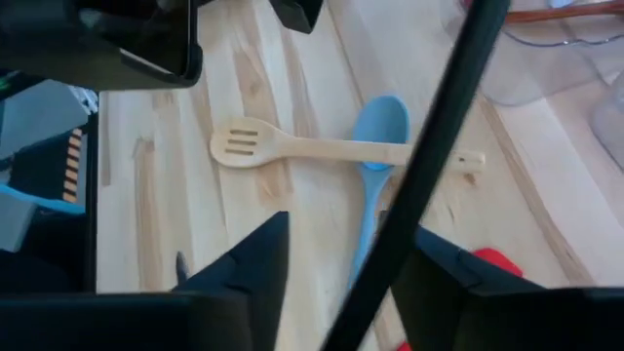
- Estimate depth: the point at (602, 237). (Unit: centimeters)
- 25.8 cm
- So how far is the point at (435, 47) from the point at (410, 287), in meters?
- 0.335 m
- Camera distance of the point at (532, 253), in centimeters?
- 26.9 cm
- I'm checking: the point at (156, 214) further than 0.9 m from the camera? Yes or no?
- no
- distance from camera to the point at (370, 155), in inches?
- 12.1 in
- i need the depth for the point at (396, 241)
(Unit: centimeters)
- 6.0 cm
